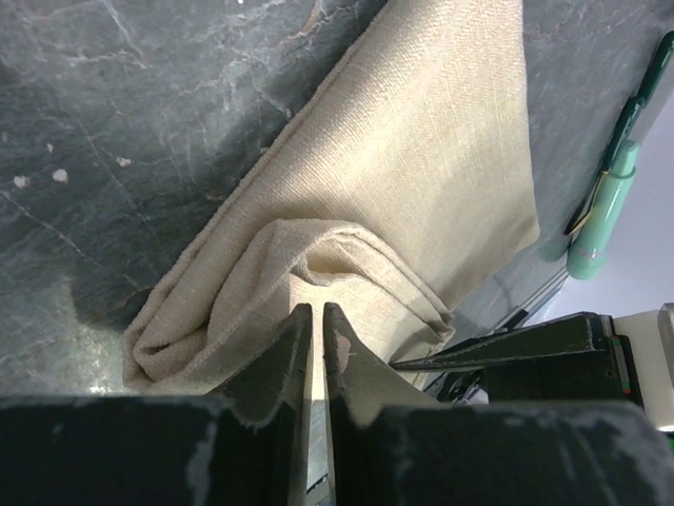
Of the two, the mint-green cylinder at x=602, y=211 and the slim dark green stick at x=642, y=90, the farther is the mint-green cylinder.
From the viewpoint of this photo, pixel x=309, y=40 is 12.1 cm away.
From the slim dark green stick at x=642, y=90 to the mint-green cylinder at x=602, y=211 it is 14.0 cm.
